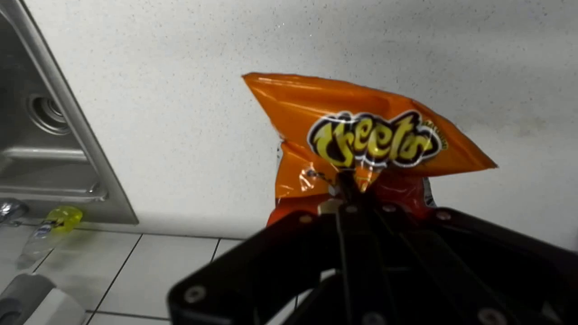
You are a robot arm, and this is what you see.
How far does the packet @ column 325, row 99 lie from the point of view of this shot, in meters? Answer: 0.147 m
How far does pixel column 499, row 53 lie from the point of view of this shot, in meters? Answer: 0.451 m
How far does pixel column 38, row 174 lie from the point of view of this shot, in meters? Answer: 0.822 m
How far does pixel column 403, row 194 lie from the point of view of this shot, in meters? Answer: 0.152 m
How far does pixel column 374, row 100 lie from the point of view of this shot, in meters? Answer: 0.143 m
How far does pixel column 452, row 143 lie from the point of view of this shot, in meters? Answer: 0.146 m
